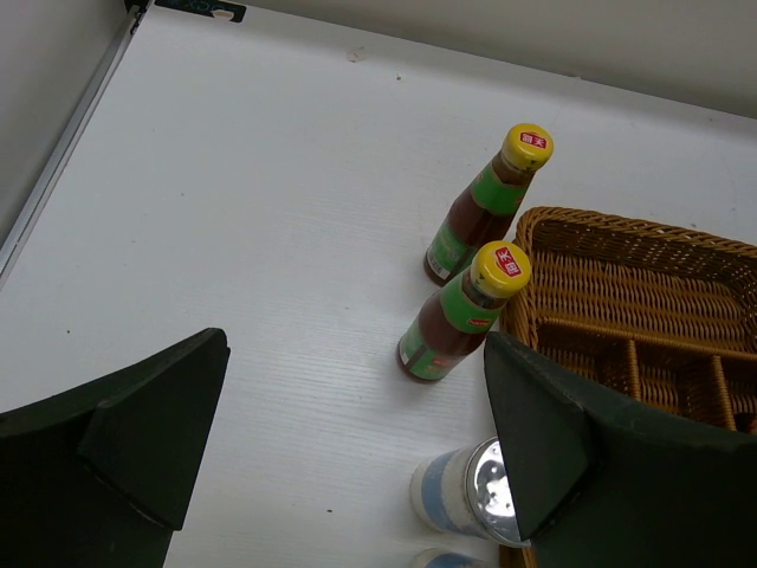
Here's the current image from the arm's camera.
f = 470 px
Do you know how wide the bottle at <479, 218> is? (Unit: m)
0.044 meters
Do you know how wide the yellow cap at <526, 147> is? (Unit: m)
0.032 meters
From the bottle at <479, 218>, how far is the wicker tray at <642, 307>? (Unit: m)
0.244 meters
